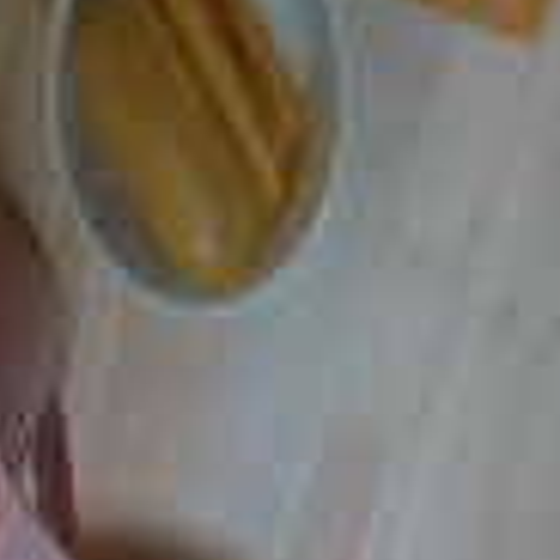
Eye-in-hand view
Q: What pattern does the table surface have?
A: wood grain in long strips
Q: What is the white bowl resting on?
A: a light wooden surface
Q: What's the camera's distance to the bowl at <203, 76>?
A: roughly 11.9 in
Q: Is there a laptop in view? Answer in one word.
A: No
